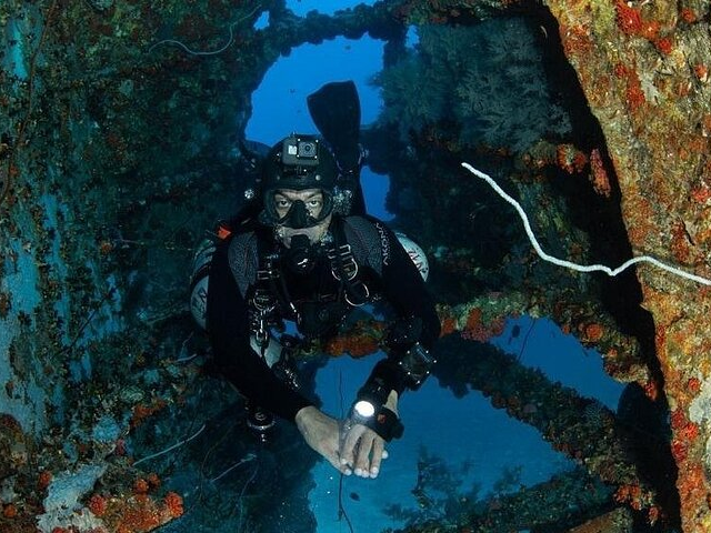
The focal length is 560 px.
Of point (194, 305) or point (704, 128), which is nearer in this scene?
point (704, 128)

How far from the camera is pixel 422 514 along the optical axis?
8763mm

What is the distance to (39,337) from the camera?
3.79 m

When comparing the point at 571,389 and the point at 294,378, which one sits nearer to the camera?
the point at 294,378

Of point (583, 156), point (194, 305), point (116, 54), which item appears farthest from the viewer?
point (116, 54)

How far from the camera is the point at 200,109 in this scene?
7.51 m

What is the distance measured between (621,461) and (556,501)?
58 cm

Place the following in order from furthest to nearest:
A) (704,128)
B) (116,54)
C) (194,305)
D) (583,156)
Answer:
(116,54), (194,305), (583,156), (704,128)

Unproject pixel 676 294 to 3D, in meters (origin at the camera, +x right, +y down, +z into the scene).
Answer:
(1.54, 0.14, 2.72)

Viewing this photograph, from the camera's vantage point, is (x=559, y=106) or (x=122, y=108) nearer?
(x=559, y=106)

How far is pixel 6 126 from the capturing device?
141 inches

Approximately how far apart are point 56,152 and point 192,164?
303cm

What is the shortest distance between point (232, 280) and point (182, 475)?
203cm

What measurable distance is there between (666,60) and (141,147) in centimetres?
560

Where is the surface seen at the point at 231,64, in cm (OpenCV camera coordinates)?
(-171, -279, 767)

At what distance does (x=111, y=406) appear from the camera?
13.0ft

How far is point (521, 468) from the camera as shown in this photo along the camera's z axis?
9.35 metres

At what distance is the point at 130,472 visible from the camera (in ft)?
11.7

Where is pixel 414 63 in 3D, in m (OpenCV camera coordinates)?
(0.86, -2.94, 8.11)

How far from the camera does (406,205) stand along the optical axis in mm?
9187

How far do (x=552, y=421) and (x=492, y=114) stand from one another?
2.97 meters

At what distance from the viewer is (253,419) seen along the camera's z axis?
4054 mm

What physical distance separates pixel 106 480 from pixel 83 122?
3.71 metres
